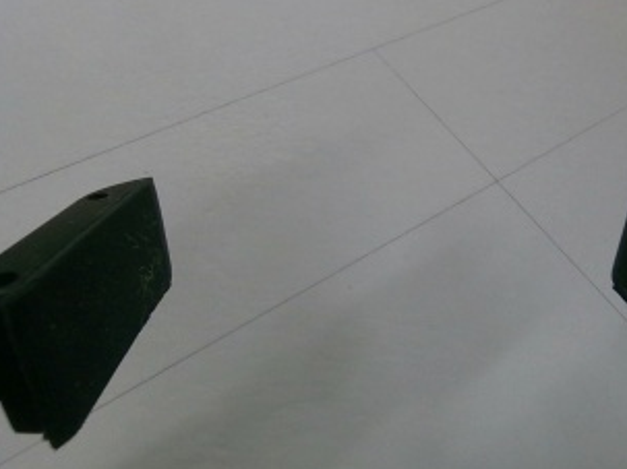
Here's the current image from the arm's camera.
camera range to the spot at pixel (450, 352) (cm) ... 14.8
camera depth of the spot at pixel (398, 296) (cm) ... 15.8
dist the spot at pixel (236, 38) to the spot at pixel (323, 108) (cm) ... 6.2
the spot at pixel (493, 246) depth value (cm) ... 16.6
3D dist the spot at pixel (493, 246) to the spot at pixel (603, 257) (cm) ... 4.4
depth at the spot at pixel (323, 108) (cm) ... 20.1
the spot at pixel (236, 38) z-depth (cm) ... 22.4
